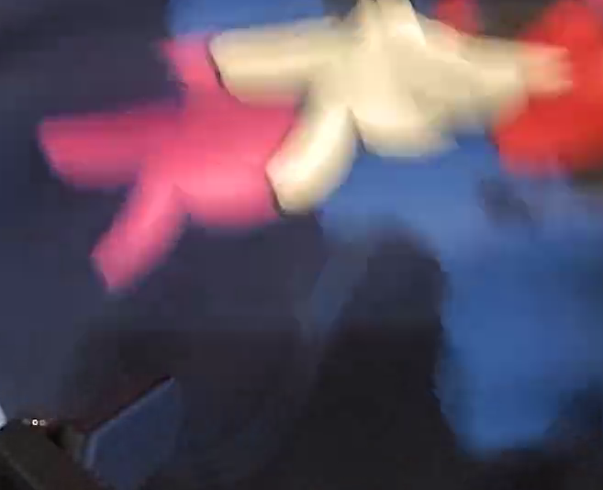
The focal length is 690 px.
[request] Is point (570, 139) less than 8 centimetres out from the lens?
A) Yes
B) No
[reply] B)
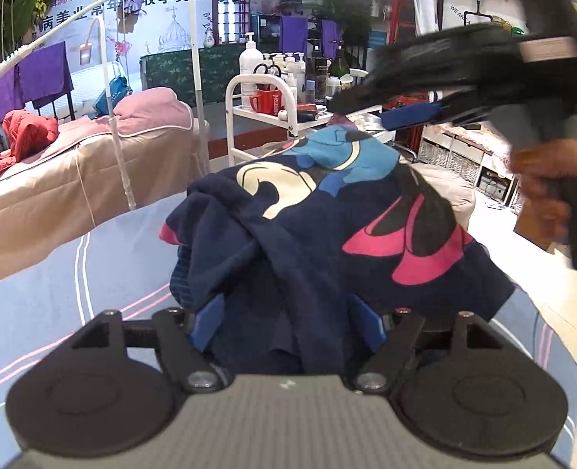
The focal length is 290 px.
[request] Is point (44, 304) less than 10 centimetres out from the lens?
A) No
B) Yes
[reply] A)
